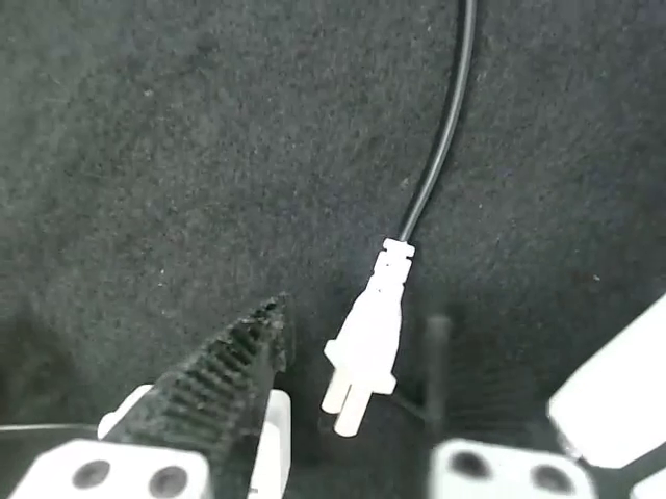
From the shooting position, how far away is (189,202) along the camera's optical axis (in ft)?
0.452

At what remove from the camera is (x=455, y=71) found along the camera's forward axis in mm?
123

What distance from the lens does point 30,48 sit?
5.15 inches

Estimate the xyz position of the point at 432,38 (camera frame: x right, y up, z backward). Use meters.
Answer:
(0.027, 0.052, -0.122)

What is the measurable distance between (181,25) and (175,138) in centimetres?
3.0

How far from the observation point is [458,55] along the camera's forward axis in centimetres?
12.2

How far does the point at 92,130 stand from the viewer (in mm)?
135

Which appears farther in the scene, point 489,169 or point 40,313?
point 40,313

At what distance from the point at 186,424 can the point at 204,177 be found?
7.2cm

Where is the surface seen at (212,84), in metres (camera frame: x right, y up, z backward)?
(-0.031, 0.043, -0.129)

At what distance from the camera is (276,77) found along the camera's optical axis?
0.127 meters

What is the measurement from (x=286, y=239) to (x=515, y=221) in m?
0.065

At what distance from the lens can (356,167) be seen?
13.1cm

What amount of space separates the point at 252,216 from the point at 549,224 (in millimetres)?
83

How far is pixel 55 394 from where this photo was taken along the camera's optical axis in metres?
0.158

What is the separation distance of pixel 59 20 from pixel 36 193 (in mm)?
50

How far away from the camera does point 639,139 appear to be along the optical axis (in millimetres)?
123

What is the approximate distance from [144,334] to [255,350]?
0.194 feet

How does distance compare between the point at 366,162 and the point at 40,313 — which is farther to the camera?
the point at 40,313

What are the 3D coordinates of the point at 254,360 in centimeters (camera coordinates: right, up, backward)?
(-1.6, -2.6, -10.4)

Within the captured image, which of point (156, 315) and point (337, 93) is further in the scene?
point (156, 315)
